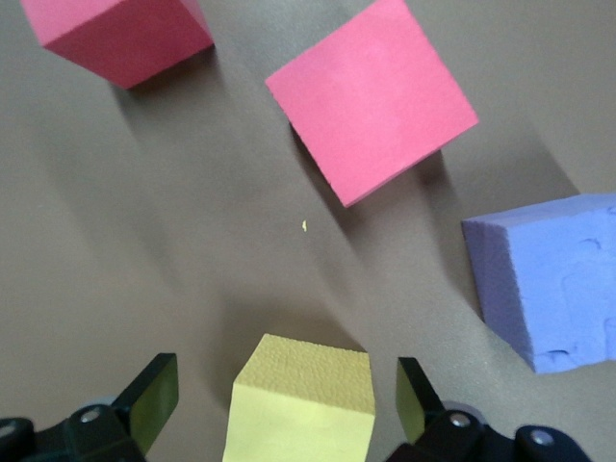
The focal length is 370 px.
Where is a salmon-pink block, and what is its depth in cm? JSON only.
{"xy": [371, 98], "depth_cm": 14.1}
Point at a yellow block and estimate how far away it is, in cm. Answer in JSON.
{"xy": [302, 401], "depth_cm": 15.2}
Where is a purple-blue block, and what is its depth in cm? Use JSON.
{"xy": [542, 257], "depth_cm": 14.0}
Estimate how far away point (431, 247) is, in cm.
20.1
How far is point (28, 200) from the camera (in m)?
0.224
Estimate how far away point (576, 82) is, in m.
0.188
